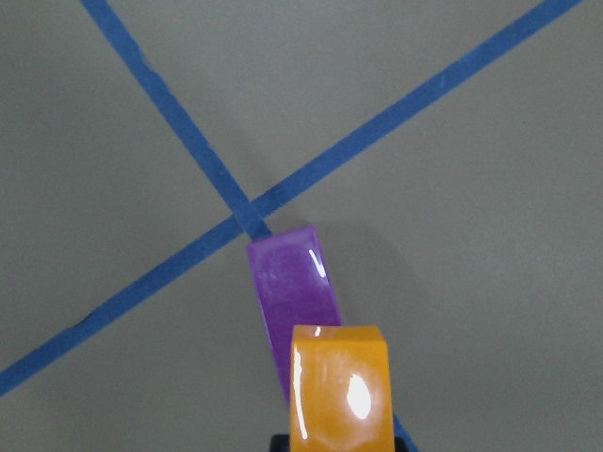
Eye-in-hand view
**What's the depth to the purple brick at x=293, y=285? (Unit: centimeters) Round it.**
18 cm

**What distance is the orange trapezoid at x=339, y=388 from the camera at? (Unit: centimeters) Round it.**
13 cm

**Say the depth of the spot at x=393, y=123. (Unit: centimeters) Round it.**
20 cm

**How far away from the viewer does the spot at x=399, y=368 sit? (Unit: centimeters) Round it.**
21 cm

